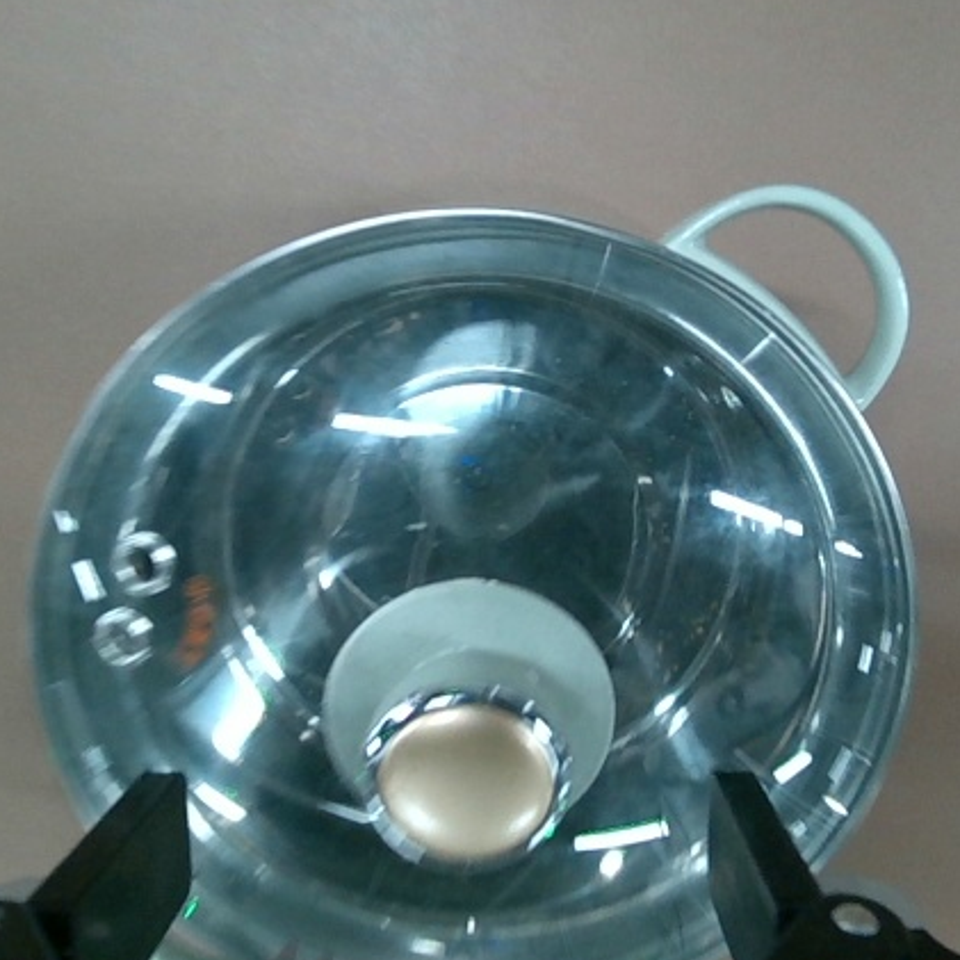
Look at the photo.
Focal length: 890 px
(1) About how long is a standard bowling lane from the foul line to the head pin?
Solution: About 18 metres (60 feet)
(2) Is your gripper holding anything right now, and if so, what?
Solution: It doesn't appear to be holding anything.
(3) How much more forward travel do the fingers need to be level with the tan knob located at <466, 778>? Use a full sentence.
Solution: Along the tool axis, the tan knob located at <466, 778> sits beyond the tool tip by 0.5 inches.
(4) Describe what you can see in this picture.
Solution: A round pot with a clear glass lid, a gold-topped knob and a pale green loop handle sits on a plain brownish surface, with two dark gripper fingers at the bottom of the view.
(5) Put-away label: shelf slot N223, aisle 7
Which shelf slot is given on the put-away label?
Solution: N223
